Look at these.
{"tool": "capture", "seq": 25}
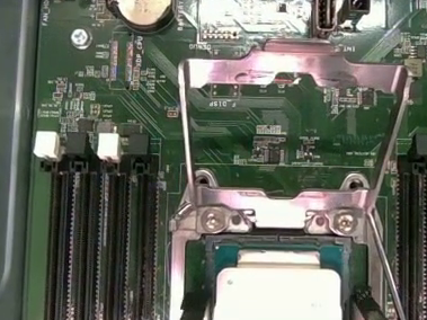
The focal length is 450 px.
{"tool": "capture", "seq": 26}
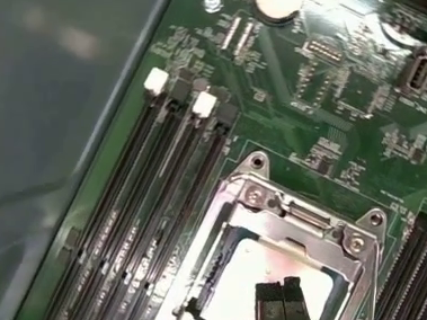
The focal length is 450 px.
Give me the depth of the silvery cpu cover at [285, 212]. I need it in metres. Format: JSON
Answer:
{"value_m": 0.184}
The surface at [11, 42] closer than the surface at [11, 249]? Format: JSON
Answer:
{"value": true}
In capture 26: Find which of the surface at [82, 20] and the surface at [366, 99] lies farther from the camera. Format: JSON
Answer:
{"value": "surface at [366, 99]"}
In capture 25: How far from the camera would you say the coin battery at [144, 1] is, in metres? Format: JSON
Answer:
{"value_m": 0.160}
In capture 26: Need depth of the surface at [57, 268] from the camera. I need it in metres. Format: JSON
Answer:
{"value_m": 0.196}
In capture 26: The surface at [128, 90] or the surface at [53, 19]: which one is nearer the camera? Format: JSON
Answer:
{"value": "surface at [53, 19]"}
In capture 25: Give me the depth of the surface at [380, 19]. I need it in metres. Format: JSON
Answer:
{"value_m": 0.160}
